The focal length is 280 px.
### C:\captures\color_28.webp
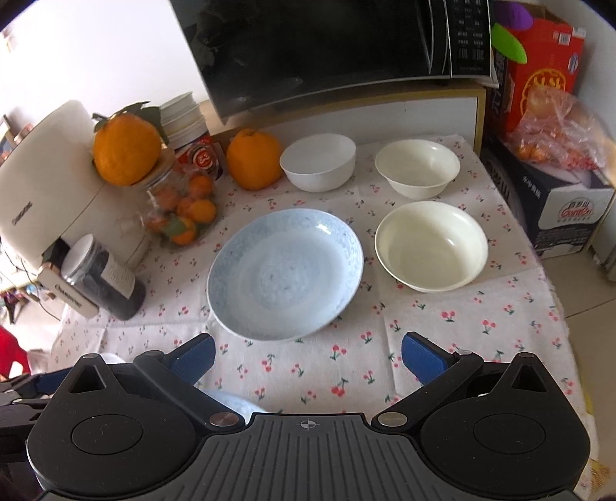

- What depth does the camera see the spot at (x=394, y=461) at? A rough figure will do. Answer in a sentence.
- The spot at (x=394, y=461) sits about 4 cm away.
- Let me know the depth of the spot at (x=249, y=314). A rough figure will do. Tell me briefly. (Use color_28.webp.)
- About 30 cm.
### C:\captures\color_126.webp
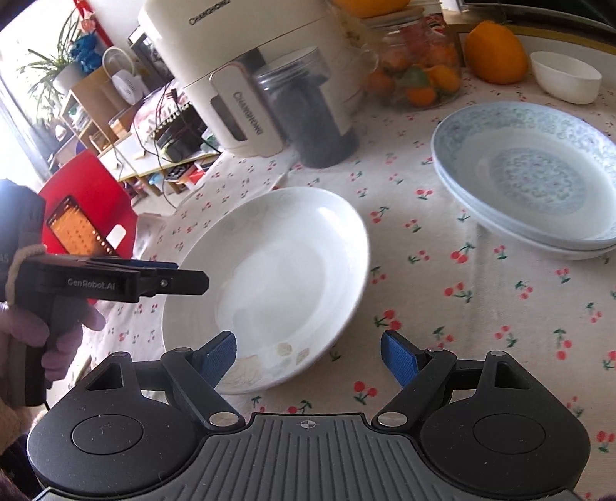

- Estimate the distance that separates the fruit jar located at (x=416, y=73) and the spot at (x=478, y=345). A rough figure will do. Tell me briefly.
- Best guess: 30 cm.
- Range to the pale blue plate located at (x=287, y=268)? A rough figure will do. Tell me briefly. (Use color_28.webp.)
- Looks like 33 cm.
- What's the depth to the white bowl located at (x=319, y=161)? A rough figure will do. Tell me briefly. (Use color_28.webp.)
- Approximately 44 cm.
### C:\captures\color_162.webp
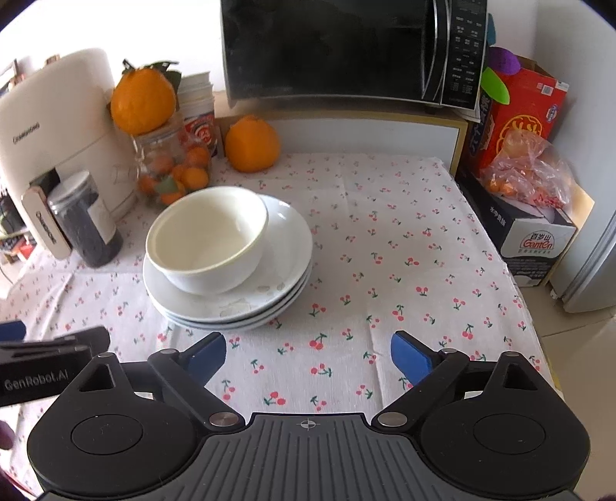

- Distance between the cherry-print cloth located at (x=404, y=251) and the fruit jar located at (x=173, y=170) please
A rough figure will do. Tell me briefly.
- roughly 35 cm
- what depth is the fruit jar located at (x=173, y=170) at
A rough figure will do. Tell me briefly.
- About 38 cm.
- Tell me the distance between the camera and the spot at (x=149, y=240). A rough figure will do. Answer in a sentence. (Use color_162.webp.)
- It's about 24 cm away.
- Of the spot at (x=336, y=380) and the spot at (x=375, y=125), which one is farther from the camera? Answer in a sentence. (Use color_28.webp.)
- The spot at (x=375, y=125) sits farther back.
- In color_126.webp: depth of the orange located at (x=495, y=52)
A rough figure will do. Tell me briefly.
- Approximately 24 cm.
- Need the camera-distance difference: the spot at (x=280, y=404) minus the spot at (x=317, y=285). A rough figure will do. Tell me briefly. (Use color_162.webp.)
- Around -9 cm, I think.
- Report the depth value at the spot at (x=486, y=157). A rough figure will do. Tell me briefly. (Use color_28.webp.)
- 64 cm, roughly.
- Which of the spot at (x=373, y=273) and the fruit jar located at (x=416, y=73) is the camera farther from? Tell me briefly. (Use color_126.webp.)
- The fruit jar located at (x=416, y=73).
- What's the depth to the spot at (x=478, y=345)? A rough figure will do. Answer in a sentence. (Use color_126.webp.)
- I'd estimate 13 cm.
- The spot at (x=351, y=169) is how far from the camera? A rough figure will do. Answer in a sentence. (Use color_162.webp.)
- It's 48 cm away.
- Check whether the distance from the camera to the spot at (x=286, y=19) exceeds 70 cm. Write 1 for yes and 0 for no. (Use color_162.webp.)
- 0
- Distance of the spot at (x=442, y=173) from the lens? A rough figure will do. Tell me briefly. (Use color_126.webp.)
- Close to 16 cm.
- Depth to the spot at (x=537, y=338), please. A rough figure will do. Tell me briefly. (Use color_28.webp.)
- 21 cm.
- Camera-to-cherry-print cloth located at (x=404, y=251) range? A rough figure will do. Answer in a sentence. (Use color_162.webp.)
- It's 34 cm away.
